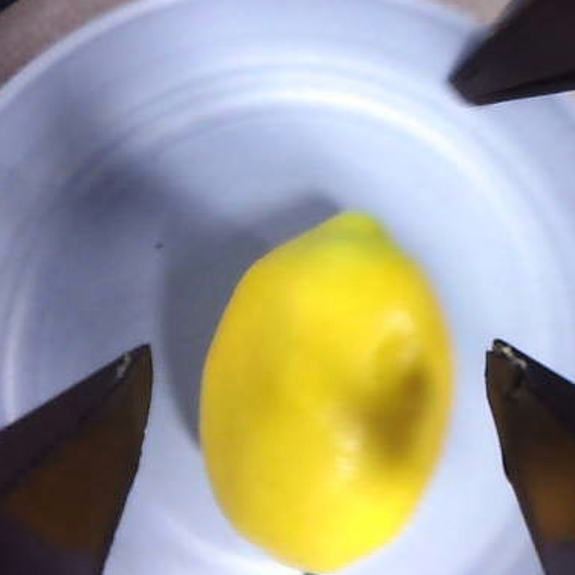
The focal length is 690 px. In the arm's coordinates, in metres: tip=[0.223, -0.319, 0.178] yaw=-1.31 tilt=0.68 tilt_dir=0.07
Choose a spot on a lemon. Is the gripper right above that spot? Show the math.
Lemon: at (328, 418)
Where the gripper would land: (261, 409)
Gap right in the image: about -0.003 m
Gap up in the image: about -0.010 m
Image right, in the arm's axes = (cos(yaw), sin(yaw)) = (cos(-1.31), sin(-1.31)) = (0.258, -0.966)
Image up, in the arm's axes = (-sin(yaw), cos(yaw)) = (0.966, 0.258)
Move = gap right * image right + gap up * image up = -0.003 * (0.258, -0.966) + (-0.010) * (0.966, 0.258) = (-0.010, 0.000) m
New position = tip + move = (0.223, -0.319) + (-0.010, 0.000) = (0.213, -0.319) m
Length of the move = sqrt((-0.010)^2 + 0.000^2) = 0.010 m
Lined up (within 0.02 m)? 0.010 < 0.02, so yes
